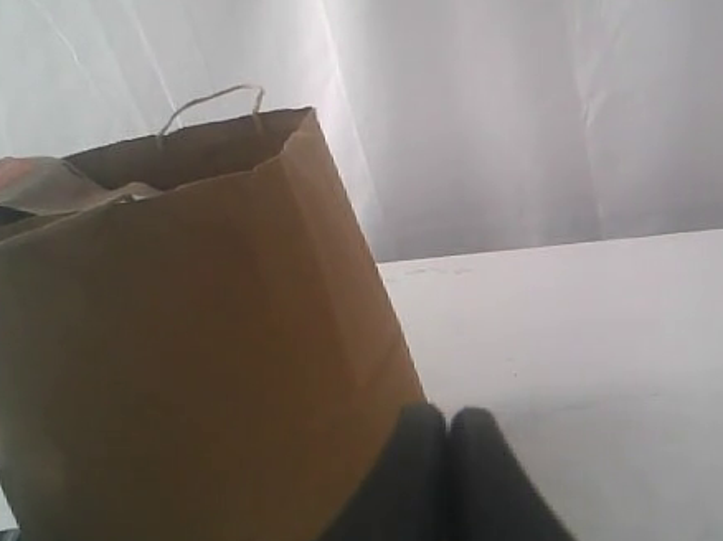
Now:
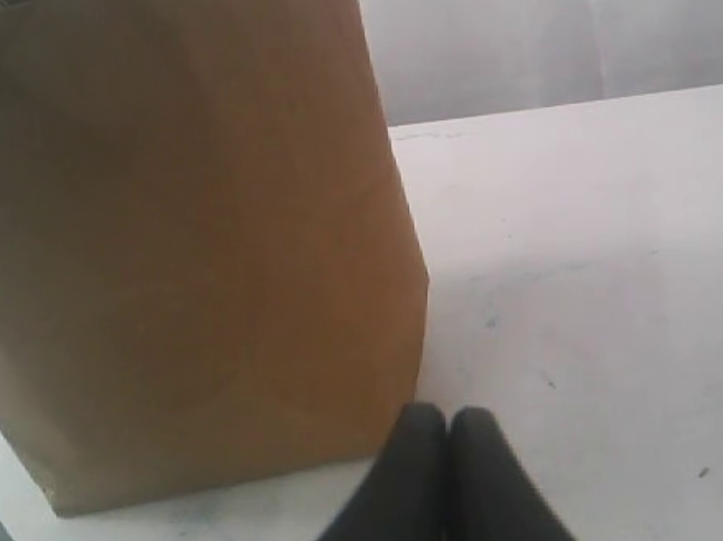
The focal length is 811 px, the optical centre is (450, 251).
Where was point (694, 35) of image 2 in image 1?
[684, 183]
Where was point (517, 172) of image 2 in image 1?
[521, 310]
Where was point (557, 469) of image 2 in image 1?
out of view
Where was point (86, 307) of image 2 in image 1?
[130, 451]
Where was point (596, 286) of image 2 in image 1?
[598, 427]
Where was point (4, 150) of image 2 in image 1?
[73, 312]
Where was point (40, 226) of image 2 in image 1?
[97, 378]
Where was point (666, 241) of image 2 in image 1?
[662, 385]
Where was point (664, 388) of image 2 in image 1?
[664, 534]
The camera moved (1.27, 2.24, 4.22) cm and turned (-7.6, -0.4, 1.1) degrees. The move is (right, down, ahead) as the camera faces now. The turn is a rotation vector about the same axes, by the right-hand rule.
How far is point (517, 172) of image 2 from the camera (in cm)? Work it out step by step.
In image 1: (521, 310)
Lens distortion: small
With the camera's turn undone = (521, 310) rotated by (7.6, 0.4, -1.1) degrees = (527, 201)
Disparity in y = 201 - 172 = 29 px
Pixels from centre = 201 - 251 = -50 px
Depth = (focal length × move down - pixels from centre × move ahead) / disparity = (811 × 2.24 - (-50) × 4.22) / 29 = (1816.64 - (-211)) / 29 = 2027.64 / 29 = 69.9 cm
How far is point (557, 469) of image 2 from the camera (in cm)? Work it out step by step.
In image 1: out of view, so can't triangulate
Depth by eye ≈ 42.5 cm
